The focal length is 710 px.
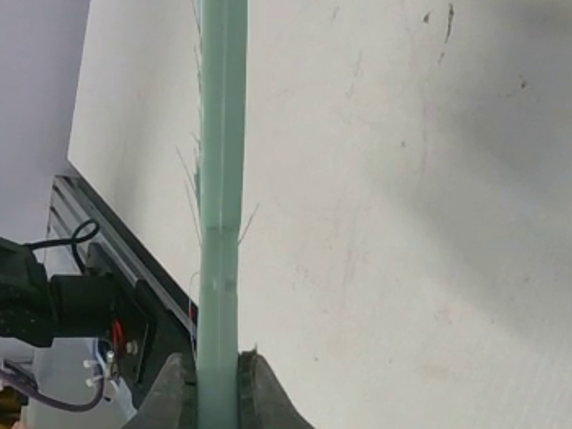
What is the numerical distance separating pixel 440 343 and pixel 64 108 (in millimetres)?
718

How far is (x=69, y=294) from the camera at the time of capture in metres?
0.655

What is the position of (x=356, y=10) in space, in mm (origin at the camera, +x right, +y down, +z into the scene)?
(36, -112, 402)

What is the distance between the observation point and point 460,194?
326 mm

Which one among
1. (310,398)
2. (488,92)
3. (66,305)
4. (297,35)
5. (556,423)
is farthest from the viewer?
(66,305)

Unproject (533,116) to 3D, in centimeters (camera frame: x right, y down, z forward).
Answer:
(9.8, -3.9, 29.7)

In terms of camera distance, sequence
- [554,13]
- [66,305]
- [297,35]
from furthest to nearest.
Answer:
1. [66,305]
2. [297,35]
3. [554,13]

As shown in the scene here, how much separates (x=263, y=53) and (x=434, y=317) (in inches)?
9.26

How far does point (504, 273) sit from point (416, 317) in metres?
0.056

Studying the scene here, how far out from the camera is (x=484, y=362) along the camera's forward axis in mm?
304

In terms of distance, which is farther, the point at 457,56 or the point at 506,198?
the point at 457,56

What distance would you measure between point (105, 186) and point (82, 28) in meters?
0.259

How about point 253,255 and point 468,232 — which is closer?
point 468,232

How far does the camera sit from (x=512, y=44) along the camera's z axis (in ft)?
1.016

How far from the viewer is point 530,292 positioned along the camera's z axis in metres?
0.290

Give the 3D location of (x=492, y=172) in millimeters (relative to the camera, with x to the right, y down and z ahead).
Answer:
(87, -18, 311)

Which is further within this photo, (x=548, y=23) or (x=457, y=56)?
(x=457, y=56)

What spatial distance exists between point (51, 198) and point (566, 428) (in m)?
0.807

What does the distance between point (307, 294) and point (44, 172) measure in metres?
0.622

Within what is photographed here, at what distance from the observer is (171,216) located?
1.952ft

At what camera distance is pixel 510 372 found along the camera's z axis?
0.294m

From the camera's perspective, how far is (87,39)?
0.842 m

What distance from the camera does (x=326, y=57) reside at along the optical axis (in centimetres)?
42.2
